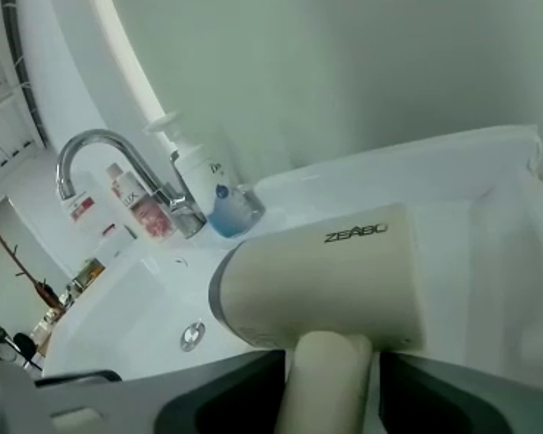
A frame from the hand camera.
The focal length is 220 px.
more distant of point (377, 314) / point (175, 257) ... point (175, 257)
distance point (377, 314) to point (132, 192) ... 58.0 cm
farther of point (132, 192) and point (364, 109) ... point (132, 192)
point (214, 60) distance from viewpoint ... 41.4 cm
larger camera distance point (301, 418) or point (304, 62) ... point (304, 62)
